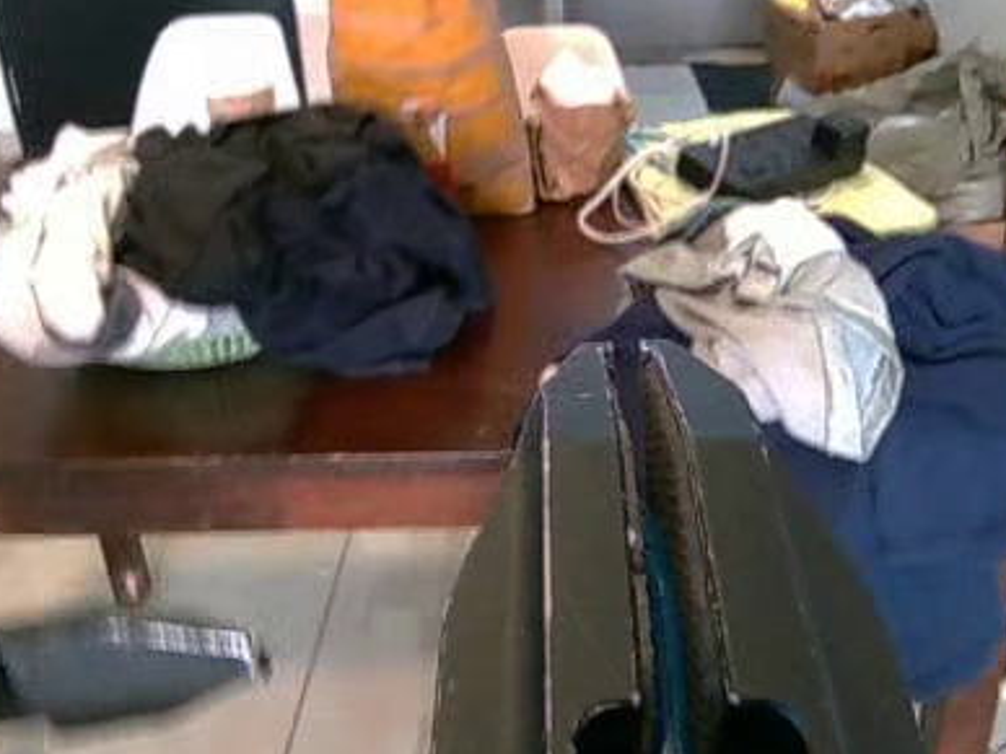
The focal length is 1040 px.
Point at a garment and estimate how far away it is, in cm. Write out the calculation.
Pixel: (302, 218)
Endpoints: (131, 199), (482, 267)
Apparent size = sqrt((482 - 131)**2 + (267 - 199)**2) = 358 px
Real size ~ 26.9 cm
Distance = focal length * real size / apparent size = 1040 * 26.9 / 358 = 78.1 cm
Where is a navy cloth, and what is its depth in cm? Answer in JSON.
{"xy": [1004, 444], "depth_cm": 63.5}
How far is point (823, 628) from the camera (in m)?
0.07
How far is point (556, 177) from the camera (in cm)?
105.9
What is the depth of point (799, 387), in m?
0.61
